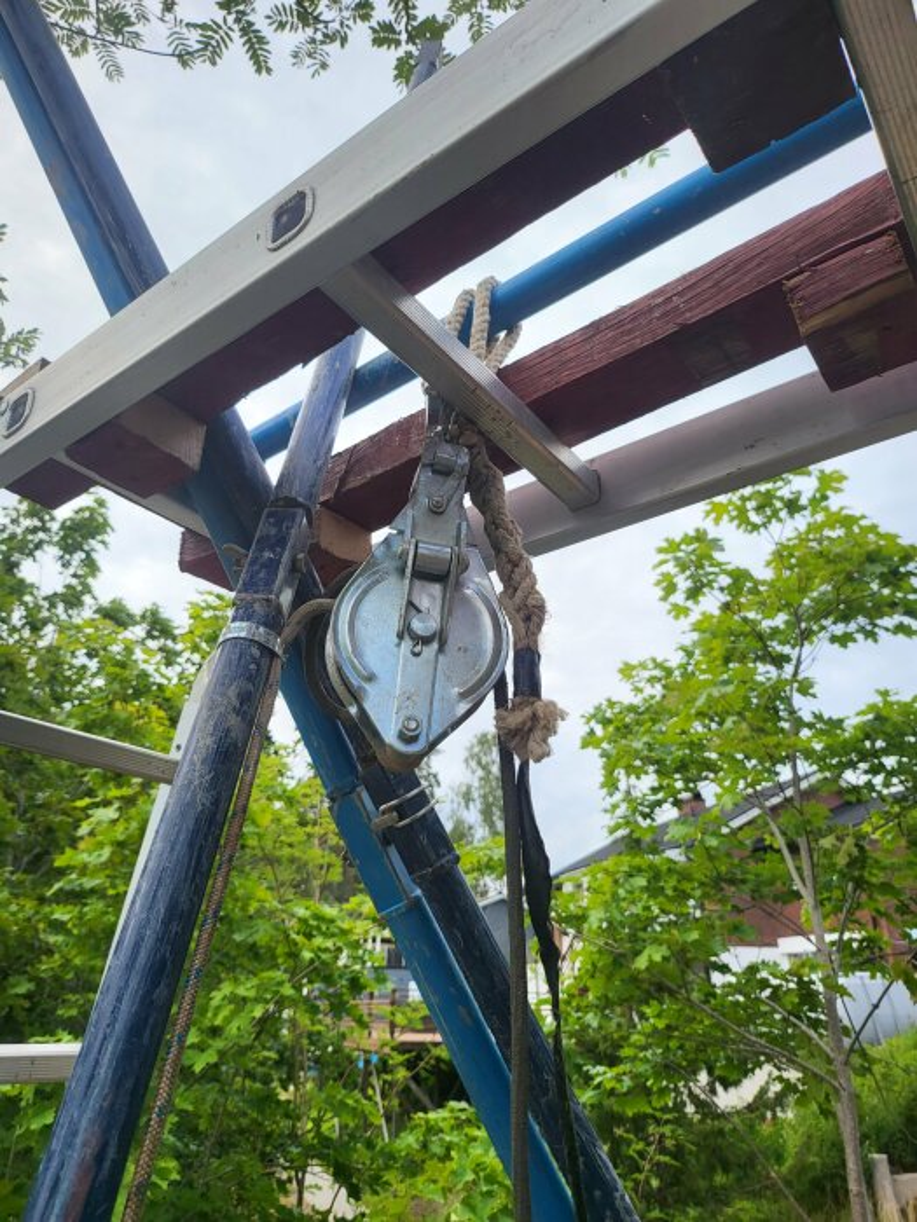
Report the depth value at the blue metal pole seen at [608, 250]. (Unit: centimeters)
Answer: 88.6 centimeters.
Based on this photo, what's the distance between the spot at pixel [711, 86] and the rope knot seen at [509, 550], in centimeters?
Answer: 33.4 centimeters.
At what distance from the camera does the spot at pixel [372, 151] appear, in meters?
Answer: 0.602 meters.
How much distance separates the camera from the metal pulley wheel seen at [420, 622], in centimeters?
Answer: 67.4 centimeters.
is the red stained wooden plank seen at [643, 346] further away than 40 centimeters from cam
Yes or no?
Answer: Yes.
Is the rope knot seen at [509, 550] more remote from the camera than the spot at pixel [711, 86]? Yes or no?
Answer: Yes.
